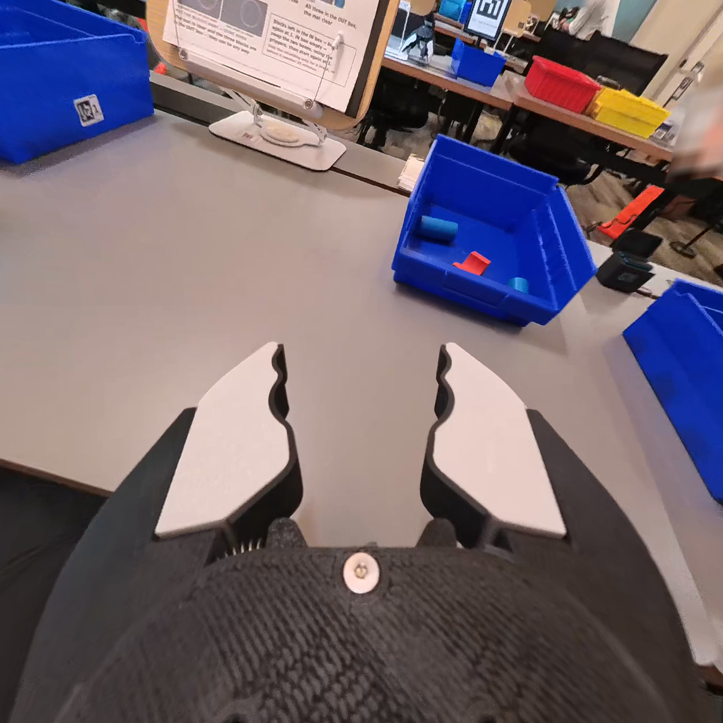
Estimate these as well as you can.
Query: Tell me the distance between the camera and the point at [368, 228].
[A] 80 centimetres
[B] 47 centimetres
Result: [B]
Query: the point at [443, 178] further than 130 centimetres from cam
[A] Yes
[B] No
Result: [B]
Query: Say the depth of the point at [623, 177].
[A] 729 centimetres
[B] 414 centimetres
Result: [B]
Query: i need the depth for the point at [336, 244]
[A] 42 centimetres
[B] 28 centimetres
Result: [A]
